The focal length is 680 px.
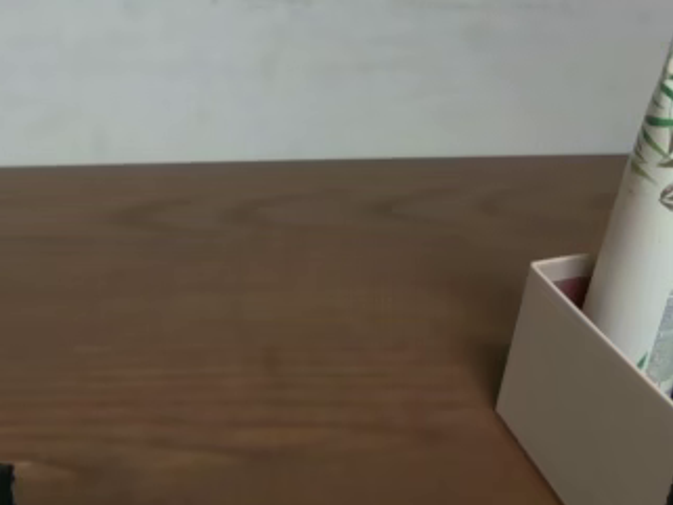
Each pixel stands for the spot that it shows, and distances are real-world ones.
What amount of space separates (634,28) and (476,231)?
10.46 inches

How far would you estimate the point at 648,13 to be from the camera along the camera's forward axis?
0.615 meters

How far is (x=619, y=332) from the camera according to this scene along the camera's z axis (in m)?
0.294

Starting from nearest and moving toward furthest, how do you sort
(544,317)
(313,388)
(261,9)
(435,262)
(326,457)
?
(544,317), (326,457), (313,388), (435,262), (261,9)

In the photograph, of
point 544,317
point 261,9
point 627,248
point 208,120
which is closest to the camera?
point 627,248

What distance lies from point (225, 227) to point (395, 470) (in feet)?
0.830

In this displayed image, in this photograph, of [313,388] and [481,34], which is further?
[481,34]

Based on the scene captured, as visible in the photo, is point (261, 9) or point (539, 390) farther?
point (261, 9)

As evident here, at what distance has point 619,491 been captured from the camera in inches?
10.53

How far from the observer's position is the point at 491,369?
15.27 inches

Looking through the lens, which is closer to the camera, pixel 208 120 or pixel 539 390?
pixel 539 390

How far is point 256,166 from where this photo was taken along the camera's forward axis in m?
0.611

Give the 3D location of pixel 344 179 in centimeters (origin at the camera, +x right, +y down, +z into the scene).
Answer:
(0.7, -6.4, 60.0)

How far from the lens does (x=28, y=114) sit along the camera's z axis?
1.839 feet

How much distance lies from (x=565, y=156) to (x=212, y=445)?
485 mm

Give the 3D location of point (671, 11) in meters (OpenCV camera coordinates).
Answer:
(0.305, -0.220, 0.618)

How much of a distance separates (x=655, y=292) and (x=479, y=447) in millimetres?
115

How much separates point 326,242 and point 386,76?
0.605 feet

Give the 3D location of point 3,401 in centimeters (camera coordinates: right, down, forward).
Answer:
(-17.0, 7.6, 34.4)

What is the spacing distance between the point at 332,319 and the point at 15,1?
34.9 cm

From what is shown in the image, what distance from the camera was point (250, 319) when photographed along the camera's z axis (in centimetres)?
41.6

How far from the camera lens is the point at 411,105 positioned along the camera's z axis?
62.0 centimetres

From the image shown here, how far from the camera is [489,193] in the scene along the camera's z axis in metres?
0.591
